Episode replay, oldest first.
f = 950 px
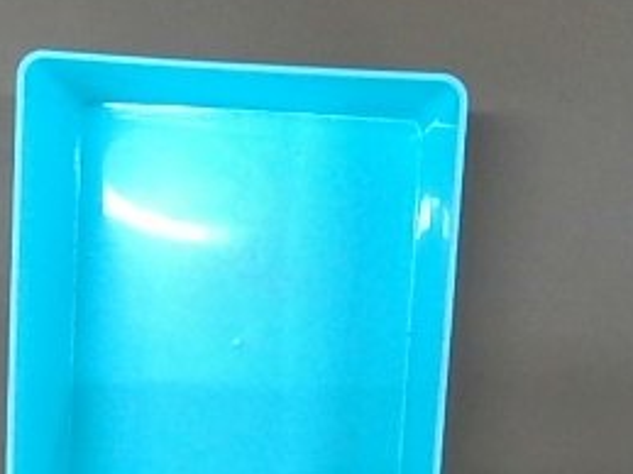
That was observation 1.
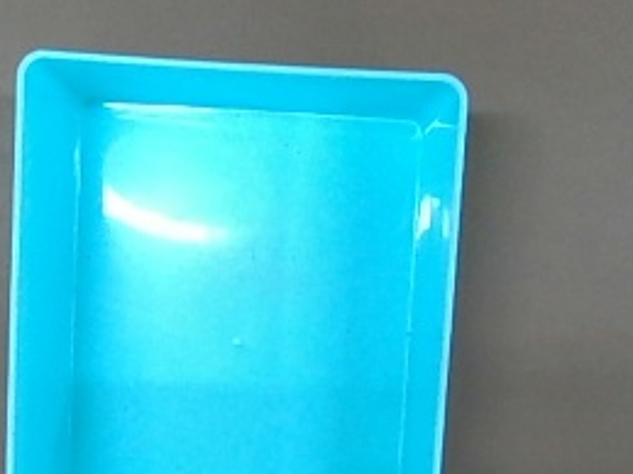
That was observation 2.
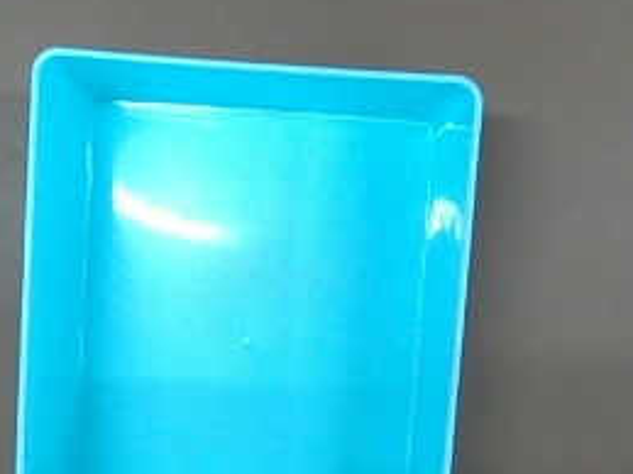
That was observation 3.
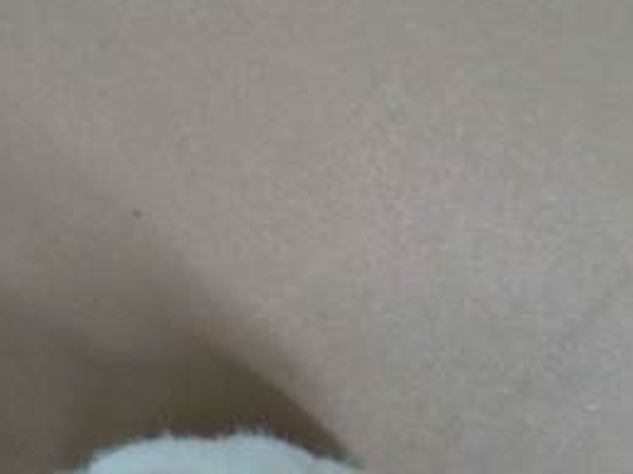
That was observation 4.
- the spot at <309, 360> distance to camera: 16.9 centimetres
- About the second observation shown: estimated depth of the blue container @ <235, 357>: 61.6 centimetres
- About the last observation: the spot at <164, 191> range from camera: 15.9 centimetres
